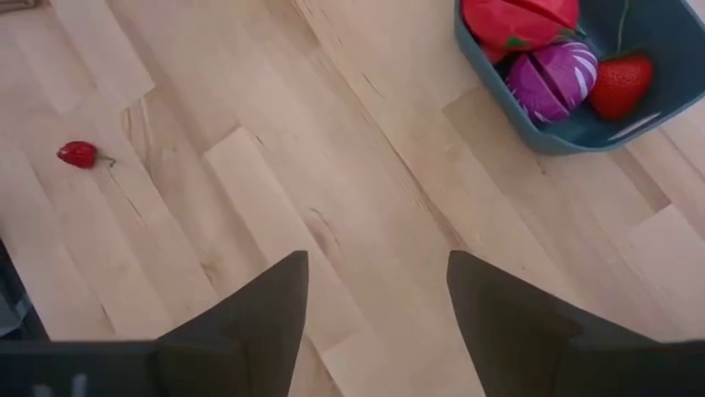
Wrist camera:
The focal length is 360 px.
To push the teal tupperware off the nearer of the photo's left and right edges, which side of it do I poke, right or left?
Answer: left
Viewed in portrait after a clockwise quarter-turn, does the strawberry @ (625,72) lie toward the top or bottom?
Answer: bottom
